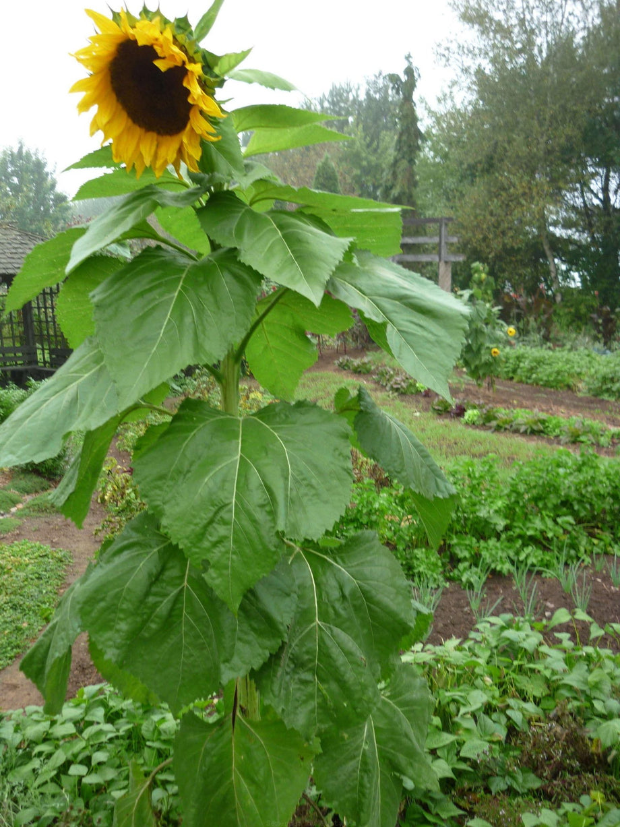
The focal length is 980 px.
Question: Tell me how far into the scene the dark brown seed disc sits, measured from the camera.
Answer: 122 centimeters.

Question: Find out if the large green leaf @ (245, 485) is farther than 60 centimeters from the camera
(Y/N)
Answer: Y.

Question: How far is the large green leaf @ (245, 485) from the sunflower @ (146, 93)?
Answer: 50 centimeters.

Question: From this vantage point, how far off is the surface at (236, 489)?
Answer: 121 centimeters.

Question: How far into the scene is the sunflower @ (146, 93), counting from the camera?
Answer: 122 centimeters.

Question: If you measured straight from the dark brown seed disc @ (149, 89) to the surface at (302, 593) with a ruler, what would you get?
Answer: 67 centimeters.

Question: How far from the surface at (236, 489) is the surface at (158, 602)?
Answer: 19 centimeters.

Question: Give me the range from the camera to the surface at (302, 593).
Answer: 129 centimeters.

